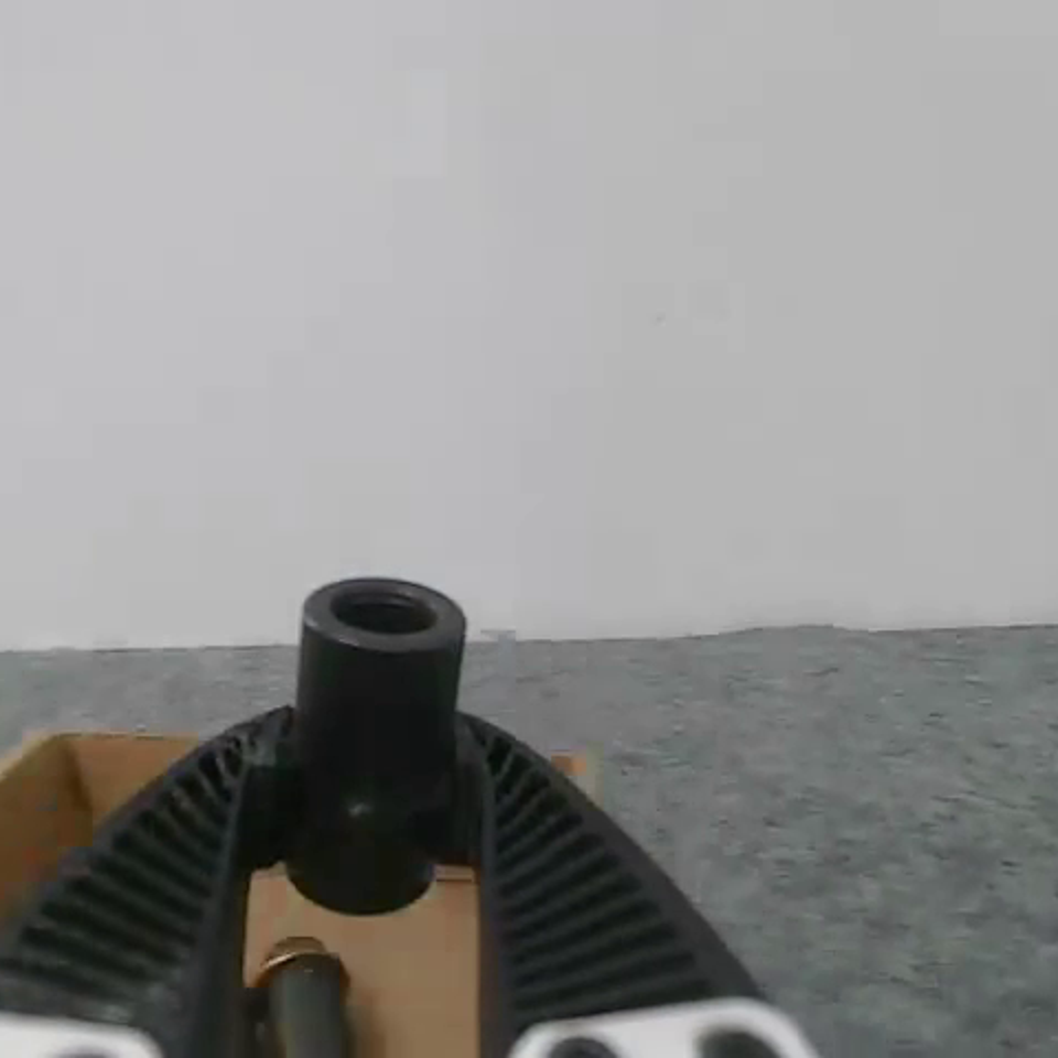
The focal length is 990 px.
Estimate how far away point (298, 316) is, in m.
0.377
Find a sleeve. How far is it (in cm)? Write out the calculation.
Location: (382, 664)
Edge pixels: (294, 739), (455, 754)
Apparent span = √((455 − 294)² + (754 − 739)²) = 162 px
Actual span ≈ 1.8 cm
Distance = focal length × actual span / apparent span = 990 × 1.8 / 162 = 11.0 cm
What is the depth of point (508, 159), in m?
0.354
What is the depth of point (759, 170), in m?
0.348
